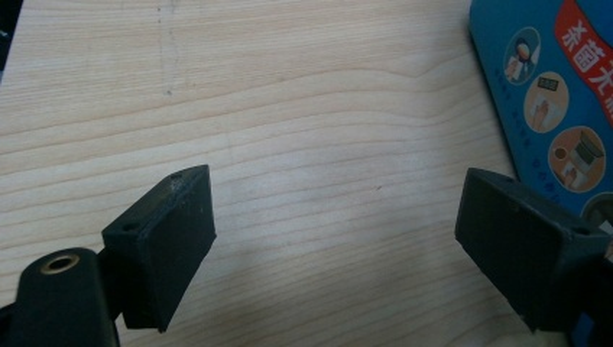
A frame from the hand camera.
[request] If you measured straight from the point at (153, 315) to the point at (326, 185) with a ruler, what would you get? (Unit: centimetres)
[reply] around 8.0 centimetres
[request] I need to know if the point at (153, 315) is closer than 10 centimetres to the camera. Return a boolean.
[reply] true
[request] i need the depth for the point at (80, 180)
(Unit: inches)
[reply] around 5.2 inches
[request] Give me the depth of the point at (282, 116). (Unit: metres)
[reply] around 0.147 metres
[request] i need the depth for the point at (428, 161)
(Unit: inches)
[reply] around 5.3 inches
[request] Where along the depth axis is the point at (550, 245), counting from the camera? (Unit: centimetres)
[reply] around 6.5 centimetres
